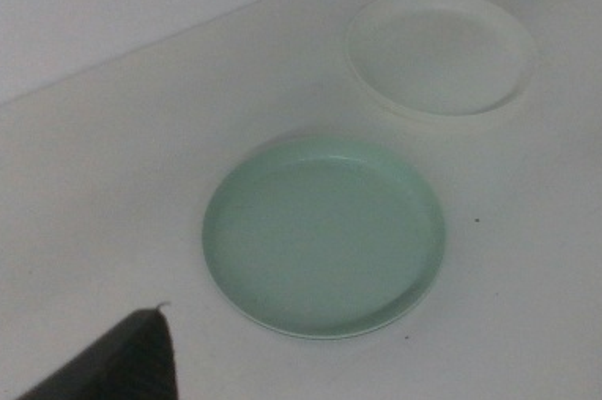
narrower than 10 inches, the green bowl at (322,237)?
yes
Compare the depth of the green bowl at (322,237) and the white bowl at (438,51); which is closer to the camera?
green bowl
